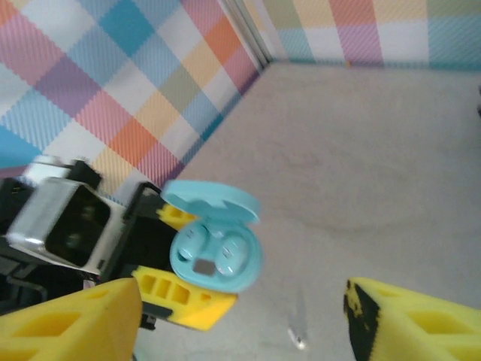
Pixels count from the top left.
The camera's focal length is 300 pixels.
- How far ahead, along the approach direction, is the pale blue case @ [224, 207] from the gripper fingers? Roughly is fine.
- Approximately 0.07 m.
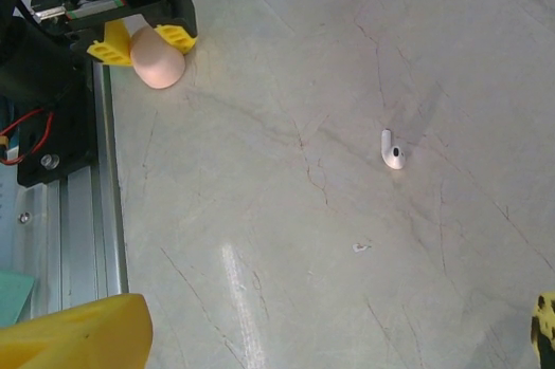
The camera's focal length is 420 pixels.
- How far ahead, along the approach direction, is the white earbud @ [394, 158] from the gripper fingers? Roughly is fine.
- Approximately 0.18 m.
